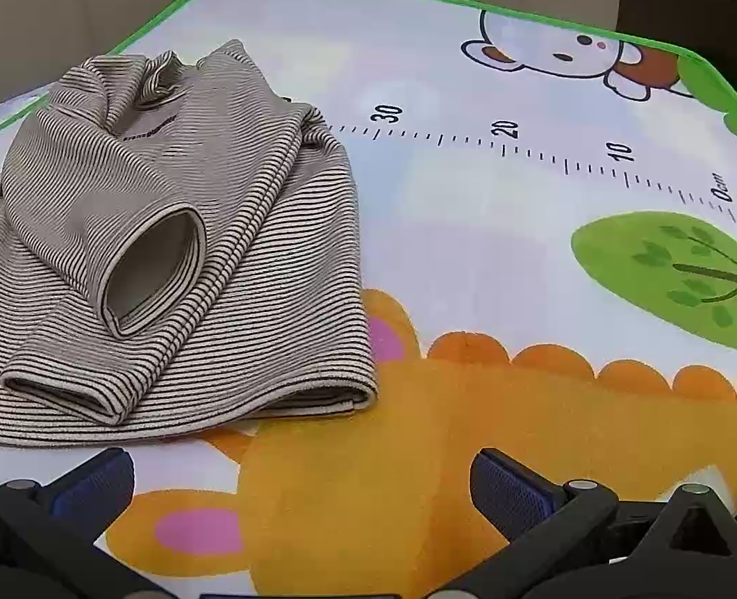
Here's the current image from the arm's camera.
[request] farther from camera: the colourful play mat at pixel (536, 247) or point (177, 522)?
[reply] colourful play mat at pixel (536, 247)
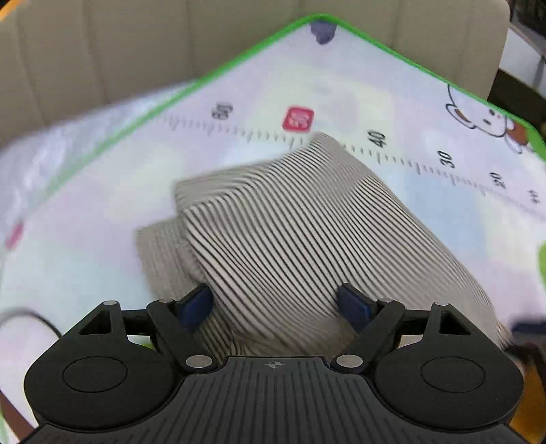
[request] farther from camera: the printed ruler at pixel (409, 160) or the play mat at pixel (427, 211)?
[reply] printed ruler
